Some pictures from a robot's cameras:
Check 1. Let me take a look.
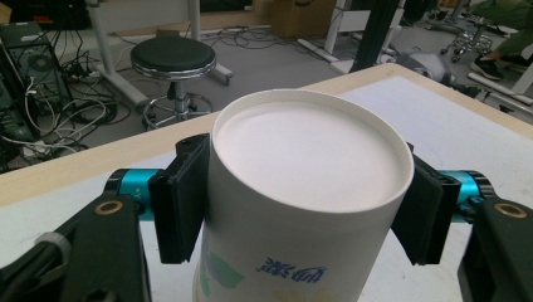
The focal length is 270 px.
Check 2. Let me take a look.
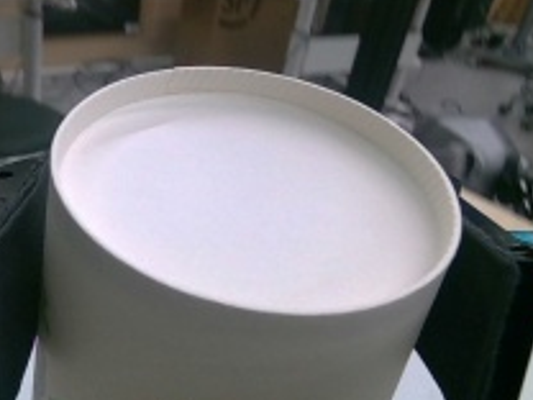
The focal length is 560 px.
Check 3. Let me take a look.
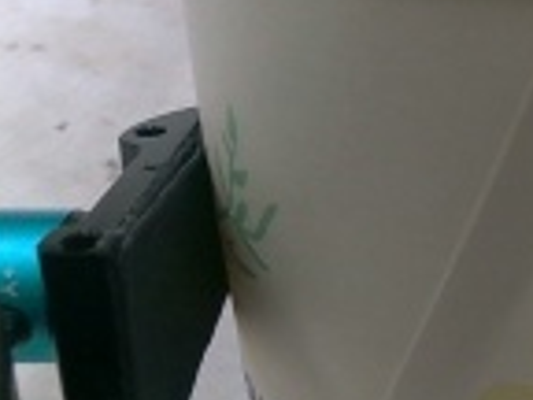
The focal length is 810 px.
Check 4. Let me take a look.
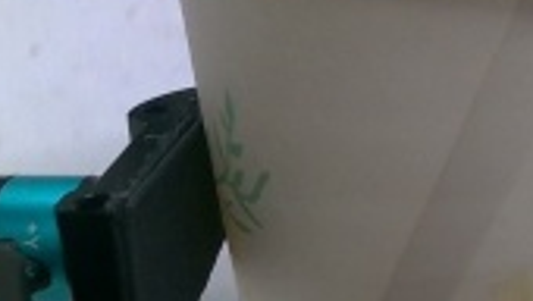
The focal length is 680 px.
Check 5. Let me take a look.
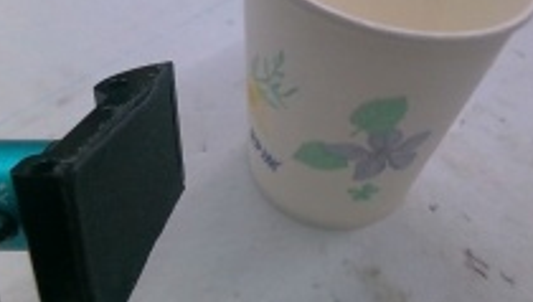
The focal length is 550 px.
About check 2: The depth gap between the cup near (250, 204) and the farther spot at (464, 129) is 7 feet.
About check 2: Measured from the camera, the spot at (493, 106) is 11 feet away.
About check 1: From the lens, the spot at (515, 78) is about 8 feet away.
